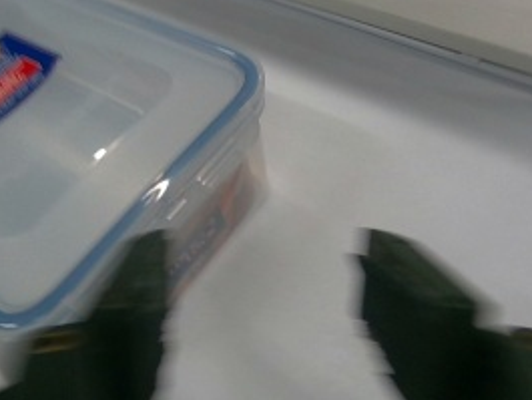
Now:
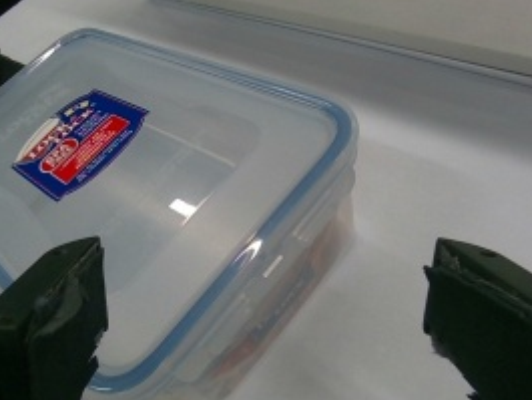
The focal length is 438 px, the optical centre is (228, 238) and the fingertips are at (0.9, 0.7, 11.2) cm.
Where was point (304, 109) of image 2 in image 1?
[214, 59]
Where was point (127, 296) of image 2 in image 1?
[33, 237]
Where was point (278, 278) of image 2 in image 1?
[182, 222]
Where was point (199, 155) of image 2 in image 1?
[109, 102]
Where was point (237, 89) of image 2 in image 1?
[150, 38]
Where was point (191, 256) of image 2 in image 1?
[97, 198]
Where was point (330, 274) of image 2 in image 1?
[243, 225]
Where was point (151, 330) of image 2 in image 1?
[54, 269]
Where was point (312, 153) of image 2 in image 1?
[219, 102]
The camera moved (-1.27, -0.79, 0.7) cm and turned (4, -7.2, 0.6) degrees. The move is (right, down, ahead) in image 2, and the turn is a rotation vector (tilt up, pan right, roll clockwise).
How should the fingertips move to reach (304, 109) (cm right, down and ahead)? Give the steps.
In image 1: (214, 59)
Lens distortion: small
Without the rotation = (214, 59) rotated by (-4, 7.2, -0.6) degrees = (267, 93)
Parallax in x = 267 - 304 = -37 px
Pixels from centre = 267 - 228 = 39 px
Depth = (focal length * move right - pixels from centre * move ahead) / parallax = (438 * (-1.27) - 39 * 0.7) / (-37) = (-556.26 - 27.3) / (-37) = -583.56 / (-37) = 15.8 cm
Right of the camera = (x - centre x) * depth / focal length = (304 - 228) * 15.8 / 438 = 2.7 cm
Down from the camera = (y - centre y) * depth / focal length = (109 - 238) * 15.8 / 438 = -4.7 cm
Offset = (right, down, depth) - fingertips = (2.7, -4.7, 15.8) - (0.9, 0.7, 11.2) = (1.8, -5.4, 4.6) cm
Would closing now pinch that exact spot? no
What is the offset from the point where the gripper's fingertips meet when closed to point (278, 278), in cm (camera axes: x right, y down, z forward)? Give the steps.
In image 1: (182, 222)
Lens distortion: small
Without the rotation = (182, 222) rotated by (-4, 7.2, -0.6) degrees = (237, 253)
Parallax in x = 237 - 278 = -41 px
Pixels from centre = 237 - 228 = 9 px
Depth = (focal length * move right - pixels from centre * move ahead) / parallax = (438 * (-1.27) - 9 * 0.7) / (-41) = (-556.26 - 6.3) / (-41) = -562.56 / (-41) = 13.7 cm
Right of the camera = (x - centre x) * depth / focal length = (278 - 228) * 13.7 / 438 = 1.6 cm
Down from the camera = (y - centre y) * depth / focal length = (278 - 238) * 13.7 / 438 = 1.3 cm
Offset = (right, down, depth) - fingertips = (1.6, 1.3, 13.7) - (0.9, 0.7, 11.2) = (0.7, 0.6, 2.5) cm
Would closing now pinch that exact spot? no
